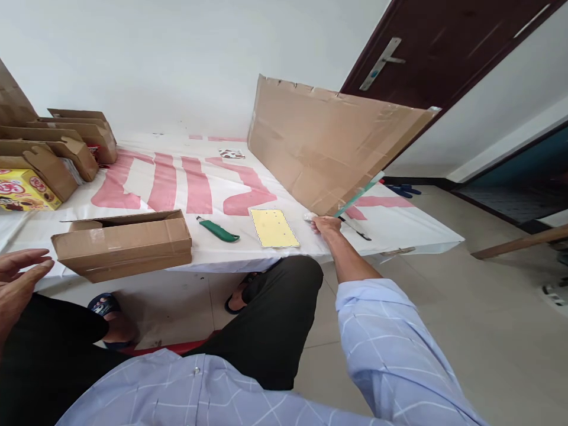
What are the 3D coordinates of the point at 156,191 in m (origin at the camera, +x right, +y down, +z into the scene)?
(-0.456, -0.108, 0.583)

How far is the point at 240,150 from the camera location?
1.04 meters

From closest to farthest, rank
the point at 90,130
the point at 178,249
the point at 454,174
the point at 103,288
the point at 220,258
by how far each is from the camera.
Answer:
the point at 178,249 → the point at 220,258 → the point at 90,130 → the point at 103,288 → the point at 454,174

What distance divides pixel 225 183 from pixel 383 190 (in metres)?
0.77

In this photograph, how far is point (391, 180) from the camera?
7.861 ft

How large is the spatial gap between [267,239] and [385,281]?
27.9 cm

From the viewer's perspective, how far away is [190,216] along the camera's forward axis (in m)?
0.53

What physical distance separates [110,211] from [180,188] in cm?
25.8

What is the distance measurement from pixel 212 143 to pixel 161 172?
0.52 meters

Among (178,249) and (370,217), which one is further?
(370,217)

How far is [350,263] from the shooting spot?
0.44 metres

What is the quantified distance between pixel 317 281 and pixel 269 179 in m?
0.57

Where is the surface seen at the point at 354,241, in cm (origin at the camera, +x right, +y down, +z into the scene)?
(21.1, 11.8, 68.3)

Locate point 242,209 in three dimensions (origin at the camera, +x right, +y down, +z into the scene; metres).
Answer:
(-0.141, -0.016, 0.632)

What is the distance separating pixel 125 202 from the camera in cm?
48.9

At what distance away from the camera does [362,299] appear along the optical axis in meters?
0.36

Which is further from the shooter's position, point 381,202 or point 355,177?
point 381,202

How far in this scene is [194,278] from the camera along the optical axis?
2.681ft

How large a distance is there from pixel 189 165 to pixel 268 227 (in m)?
0.54

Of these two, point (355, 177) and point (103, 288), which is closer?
point (355, 177)

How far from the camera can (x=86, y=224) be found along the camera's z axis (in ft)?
0.86

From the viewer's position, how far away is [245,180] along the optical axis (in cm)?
79.0

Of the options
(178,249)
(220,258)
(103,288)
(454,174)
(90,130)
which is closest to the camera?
(178,249)
